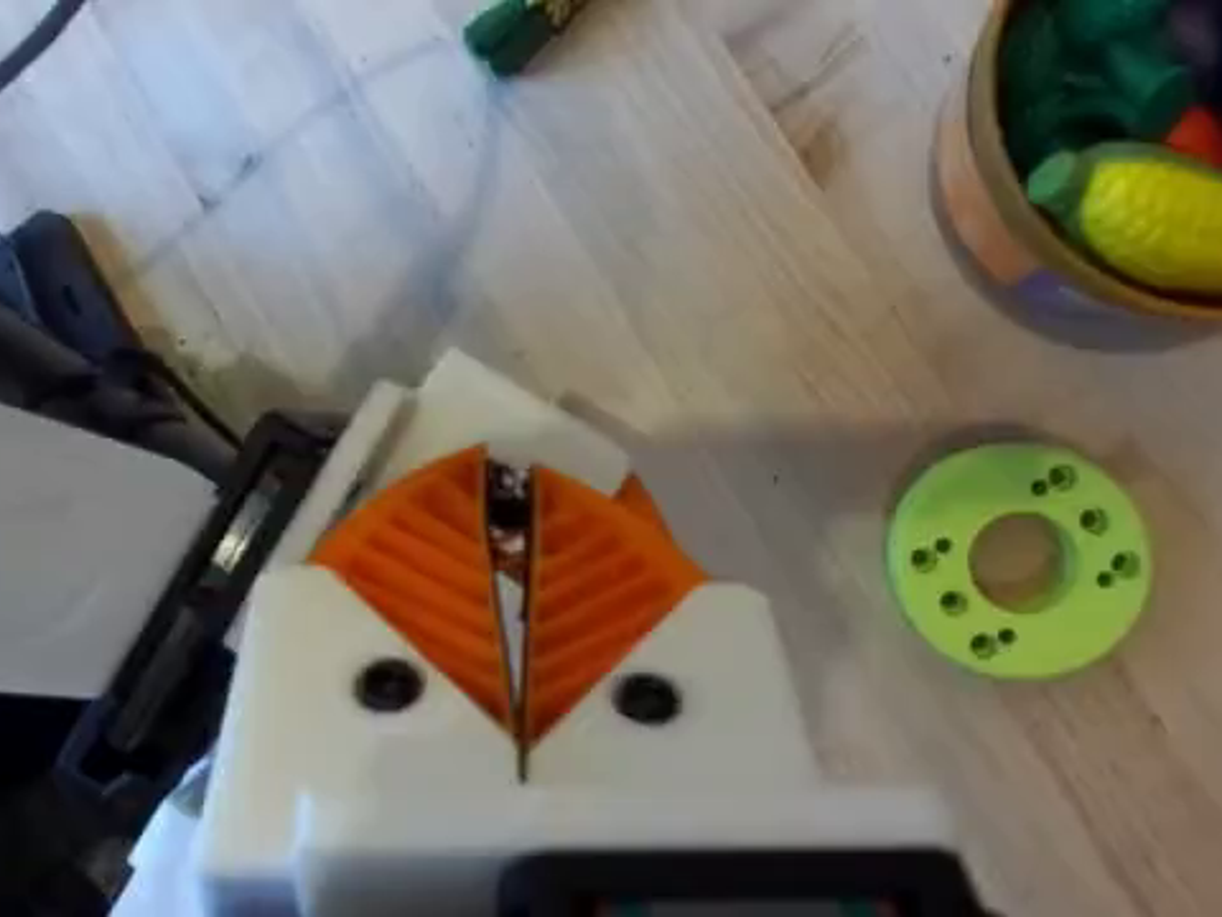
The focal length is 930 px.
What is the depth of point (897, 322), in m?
0.371
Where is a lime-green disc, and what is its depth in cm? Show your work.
Location: (994, 482)
Opposite edges: (1019, 444), (1019, 678)
Size in pixels = 678 - 444 = 234 px
Actual size ≈ 8.8 cm
Depth = focal length · actual size / size in pixels = 930 · 8.8 / 234 = 35.0 cm
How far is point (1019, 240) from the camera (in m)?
0.289
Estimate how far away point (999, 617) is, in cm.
34.7
